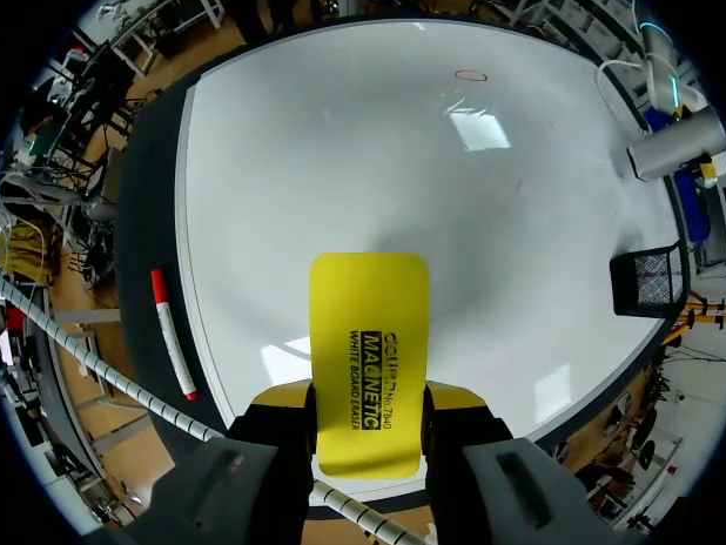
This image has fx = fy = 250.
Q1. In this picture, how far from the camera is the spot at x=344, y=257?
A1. 9.6 centimeters

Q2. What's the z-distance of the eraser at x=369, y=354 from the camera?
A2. 9.1 centimeters

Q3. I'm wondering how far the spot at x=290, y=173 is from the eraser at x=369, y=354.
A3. 17.9 centimeters

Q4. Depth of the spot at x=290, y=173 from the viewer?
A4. 20.5 centimeters

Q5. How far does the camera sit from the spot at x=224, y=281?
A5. 20.0 centimeters

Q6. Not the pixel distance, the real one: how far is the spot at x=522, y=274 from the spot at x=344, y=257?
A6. 18.0 centimeters

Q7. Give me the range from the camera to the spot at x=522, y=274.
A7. 19.2 centimeters

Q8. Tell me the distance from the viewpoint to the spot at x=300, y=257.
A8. 19.9 centimeters

